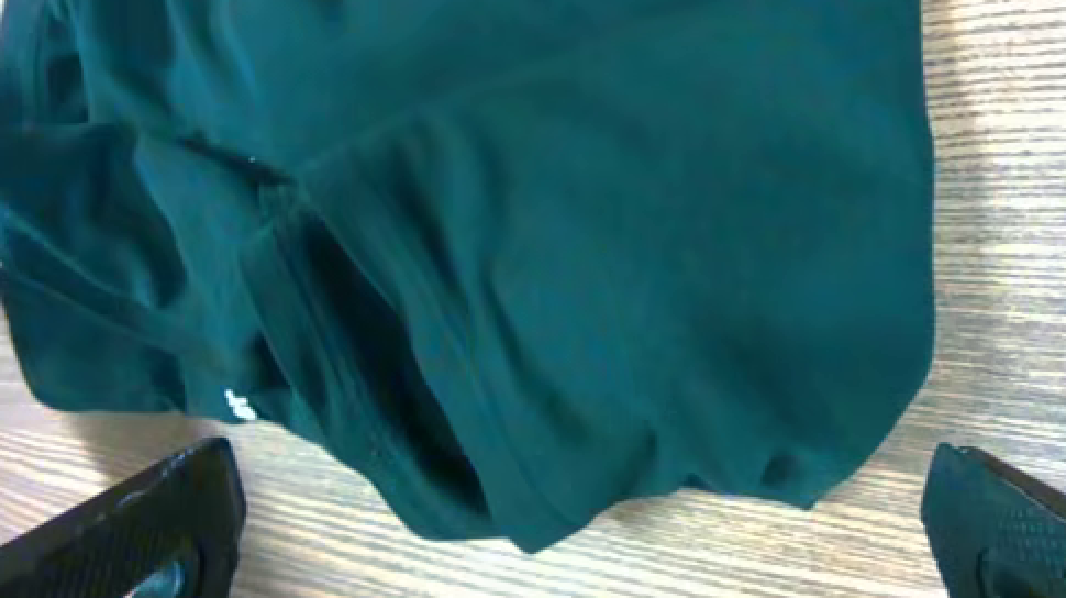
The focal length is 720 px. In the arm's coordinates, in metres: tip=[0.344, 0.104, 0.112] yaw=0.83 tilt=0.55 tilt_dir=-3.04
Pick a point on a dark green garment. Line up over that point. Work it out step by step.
Dark green garment: at (471, 214)
Spot straight below the gripper: (762, 325)
Offset right in the picture ~ -0.089 m
Offset up in the picture ~ 0.027 m
Picture right, in the arm's axes = (cos(yaw), sin(yaw)) = (cos(0.83), sin(0.83)) = (0.675, 0.738)
Picture up, in the arm's axes = (-sin(yaw), cos(yaw)) = (-0.738, 0.675)
Move = offset right * picture right + offset up * picture up = -0.089 * (0.675, 0.738) + 0.027 * (-0.738, 0.675) = (-0.080, -0.047) m
New position = tip + move = (0.344, 0.104) + (-0.080, -0.047) = (0.264, 0.057) m
Distance to move = sqrt((-0.080)**2 + (-0.047)**2) = 0.093 m
Lined up before moving (within 0.02 m)? 0.093 >= 0.02, so no
